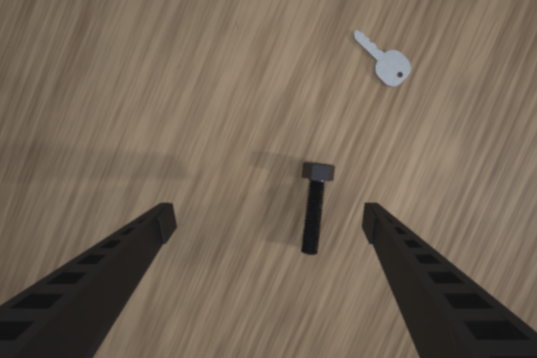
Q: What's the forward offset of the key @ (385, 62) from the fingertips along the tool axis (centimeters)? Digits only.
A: 7.9
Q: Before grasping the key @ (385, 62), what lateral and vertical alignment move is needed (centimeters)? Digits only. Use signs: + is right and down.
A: (7.6, -7.2)
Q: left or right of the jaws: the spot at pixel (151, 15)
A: left
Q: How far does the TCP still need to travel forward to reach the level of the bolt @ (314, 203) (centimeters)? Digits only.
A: 3.5
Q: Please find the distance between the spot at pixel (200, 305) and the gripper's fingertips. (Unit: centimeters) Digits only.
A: 10.3
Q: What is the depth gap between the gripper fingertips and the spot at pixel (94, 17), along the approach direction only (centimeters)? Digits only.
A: 8.5
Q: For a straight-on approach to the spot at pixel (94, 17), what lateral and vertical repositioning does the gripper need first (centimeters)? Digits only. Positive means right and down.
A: (-11.9, -9.9)
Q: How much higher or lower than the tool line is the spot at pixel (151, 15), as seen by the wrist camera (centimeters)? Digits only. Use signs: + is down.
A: -10.1
